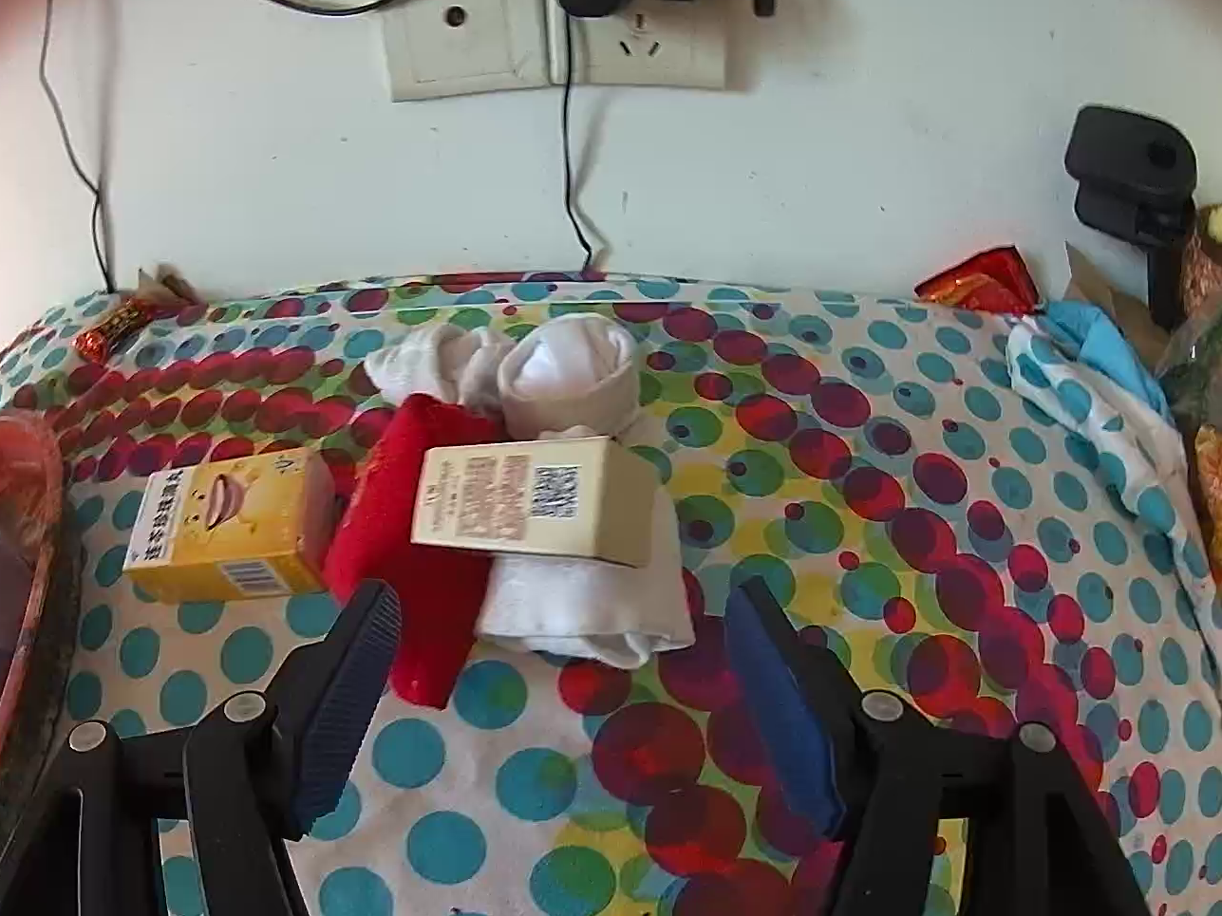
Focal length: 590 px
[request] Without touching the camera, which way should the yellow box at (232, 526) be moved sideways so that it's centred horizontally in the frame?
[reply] Right
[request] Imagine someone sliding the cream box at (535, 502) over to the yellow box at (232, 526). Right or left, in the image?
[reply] Left
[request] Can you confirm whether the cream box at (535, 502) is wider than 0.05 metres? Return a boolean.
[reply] False
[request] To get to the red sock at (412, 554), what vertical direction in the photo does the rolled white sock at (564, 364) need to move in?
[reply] Down
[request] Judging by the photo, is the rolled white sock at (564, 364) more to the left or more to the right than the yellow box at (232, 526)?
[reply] Right
